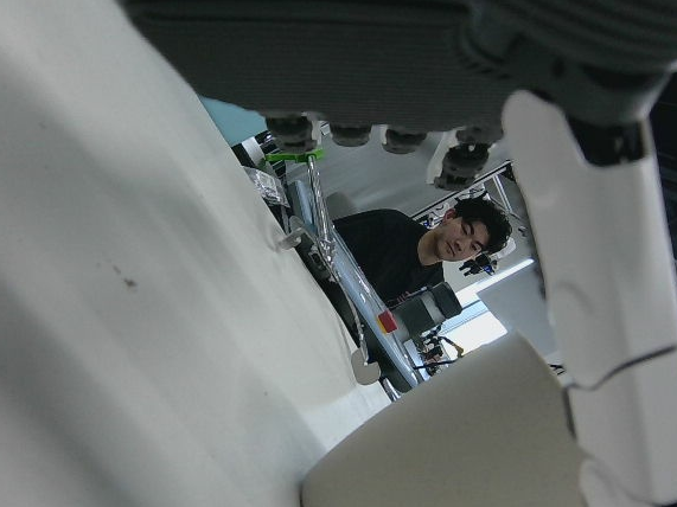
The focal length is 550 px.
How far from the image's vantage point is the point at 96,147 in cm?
20.8

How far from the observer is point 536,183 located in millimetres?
82

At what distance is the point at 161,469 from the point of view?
14.1 cm

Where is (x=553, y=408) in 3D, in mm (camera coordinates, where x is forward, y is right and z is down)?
(177, 70, 51)

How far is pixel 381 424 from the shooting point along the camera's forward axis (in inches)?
8.33

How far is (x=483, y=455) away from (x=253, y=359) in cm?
11.1

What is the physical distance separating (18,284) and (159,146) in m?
0.17

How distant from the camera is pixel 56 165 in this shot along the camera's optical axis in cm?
17.2

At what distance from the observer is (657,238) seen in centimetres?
7.7

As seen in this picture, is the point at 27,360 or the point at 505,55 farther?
the point at 27,360

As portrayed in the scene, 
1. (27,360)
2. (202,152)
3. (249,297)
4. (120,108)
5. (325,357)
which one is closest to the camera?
(27,360)

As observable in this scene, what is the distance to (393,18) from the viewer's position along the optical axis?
0.236 ft

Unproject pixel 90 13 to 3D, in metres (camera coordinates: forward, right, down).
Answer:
(0.289, -0.129, -0.125)

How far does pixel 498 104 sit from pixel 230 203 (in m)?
0.29

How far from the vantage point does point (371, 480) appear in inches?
7.69

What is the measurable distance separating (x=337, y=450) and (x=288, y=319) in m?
0.14

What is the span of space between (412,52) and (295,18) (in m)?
0.02

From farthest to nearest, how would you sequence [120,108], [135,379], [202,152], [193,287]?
[202,152]
[120,108]
[193,287]
[135,379]

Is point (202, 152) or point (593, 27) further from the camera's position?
point (202, 152)

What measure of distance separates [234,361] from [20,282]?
10.9 cm

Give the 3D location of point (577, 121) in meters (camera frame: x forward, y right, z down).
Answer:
(0.073, 0.032, -0.018)

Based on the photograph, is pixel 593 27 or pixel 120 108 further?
pixel 120 108

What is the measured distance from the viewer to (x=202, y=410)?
0.583 feet
